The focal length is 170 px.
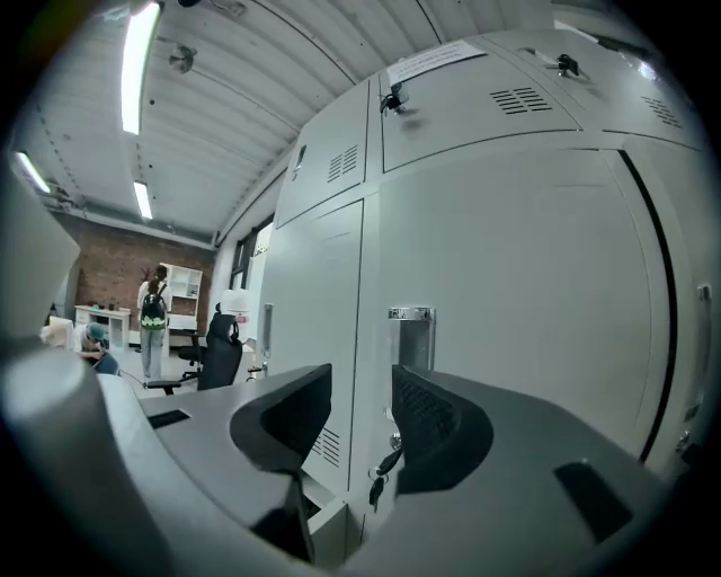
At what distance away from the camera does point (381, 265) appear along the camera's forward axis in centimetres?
18.2

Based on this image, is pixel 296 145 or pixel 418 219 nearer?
pixel 418 219

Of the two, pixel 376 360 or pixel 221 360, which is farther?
pixel 221 360

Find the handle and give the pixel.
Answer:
[410, 336]

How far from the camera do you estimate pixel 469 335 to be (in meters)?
0.120

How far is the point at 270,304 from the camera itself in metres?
0.320

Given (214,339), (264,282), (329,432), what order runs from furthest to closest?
(214,339), (264,282), (329,432)

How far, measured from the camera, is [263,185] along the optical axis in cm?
179.1

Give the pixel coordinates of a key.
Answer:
(380, 484)

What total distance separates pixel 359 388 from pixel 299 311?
0.489 ft

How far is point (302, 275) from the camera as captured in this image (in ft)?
0.879

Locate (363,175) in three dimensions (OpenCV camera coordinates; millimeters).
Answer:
(5, -165, 224)

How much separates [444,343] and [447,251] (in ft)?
0.262

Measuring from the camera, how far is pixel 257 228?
105.86 inches

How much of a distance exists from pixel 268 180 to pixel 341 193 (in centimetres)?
214.8

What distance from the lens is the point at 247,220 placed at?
2473mm

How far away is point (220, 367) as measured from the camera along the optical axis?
0.821 m

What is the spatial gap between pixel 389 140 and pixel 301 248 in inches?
8.86

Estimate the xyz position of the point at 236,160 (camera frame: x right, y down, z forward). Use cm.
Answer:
(-149.8, -153.4, 149.9)
